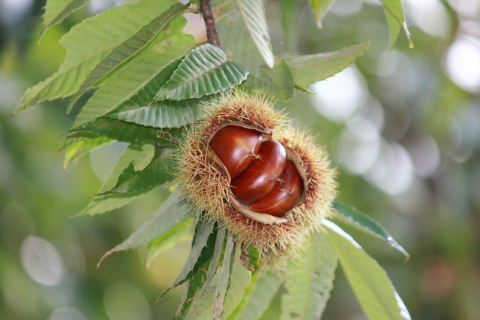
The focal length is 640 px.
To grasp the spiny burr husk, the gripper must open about 8.0 centimeters.
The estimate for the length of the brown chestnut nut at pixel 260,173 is 3.4 centimeters.
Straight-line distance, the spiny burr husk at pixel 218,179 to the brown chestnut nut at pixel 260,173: 2.2 centimeters.
